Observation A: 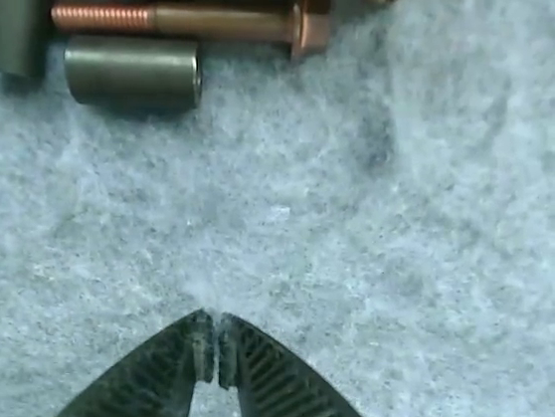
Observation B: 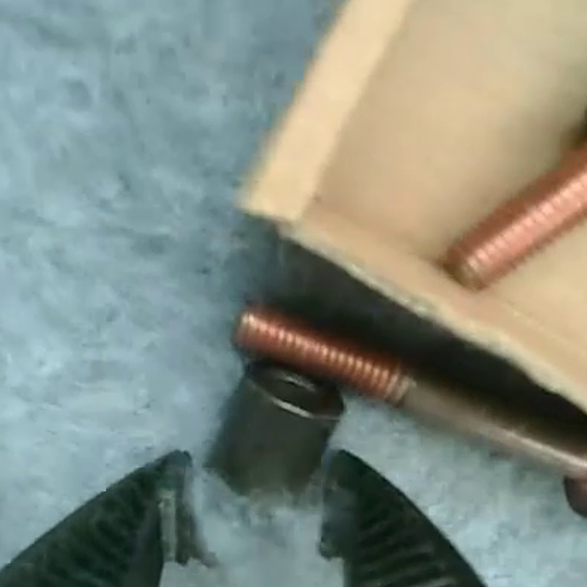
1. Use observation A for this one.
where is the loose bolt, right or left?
Left
